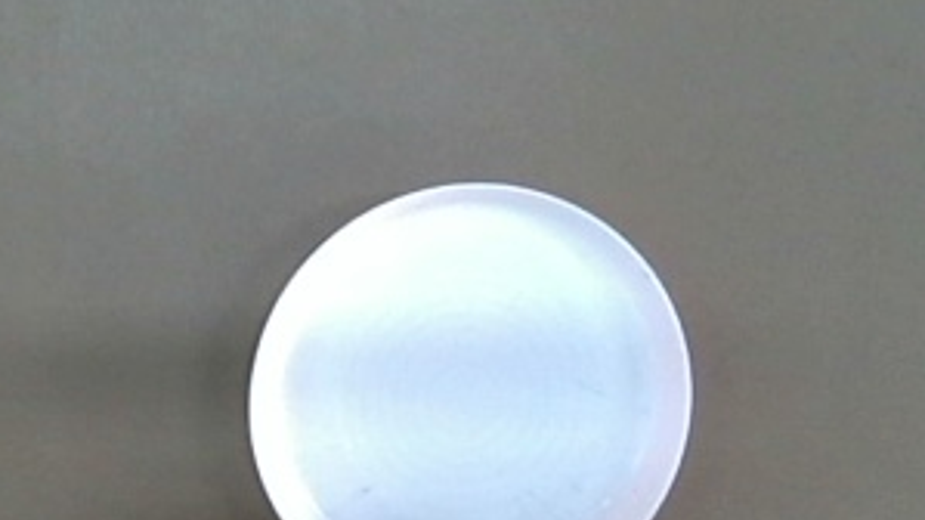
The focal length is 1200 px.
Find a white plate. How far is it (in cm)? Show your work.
Pixel: (474, 360)
Opposite edges: (252, 400), (688, 400)
Size in pixels = 688 - 252 = 436 px
Actual size ~ 18.3 cm
Distance from the camera = focal length * actual size / size in pixels = 1200 * 18.3 / 436 = 50.4 cm
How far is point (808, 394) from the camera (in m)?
0.520
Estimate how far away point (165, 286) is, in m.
0.502
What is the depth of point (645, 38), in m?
0.488
